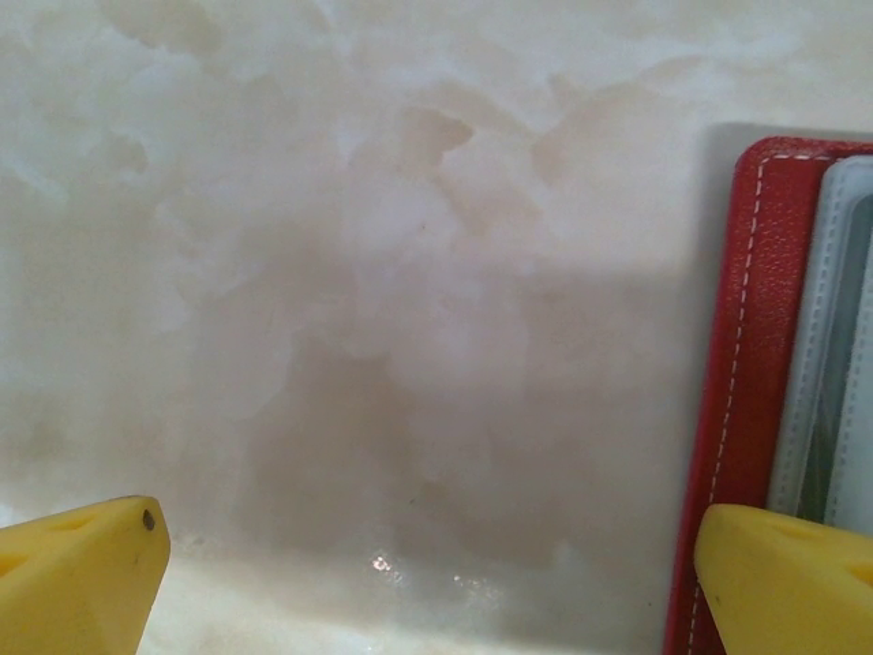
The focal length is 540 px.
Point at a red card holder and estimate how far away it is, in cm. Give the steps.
Position in the image: (778, 176)
Opposite edges: (667, 620), (810, 139)
Apparent size = √((810 - 667)² + (620 - 139)²) = 502 px
True size ≈ 8.9 cm
Distance from the camera = focal length × true size / apparent size = 540 × 8.9 / 502 = 9.6 cm
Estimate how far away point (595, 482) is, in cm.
10.0
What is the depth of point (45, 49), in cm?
11.6
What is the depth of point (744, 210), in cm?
9.2
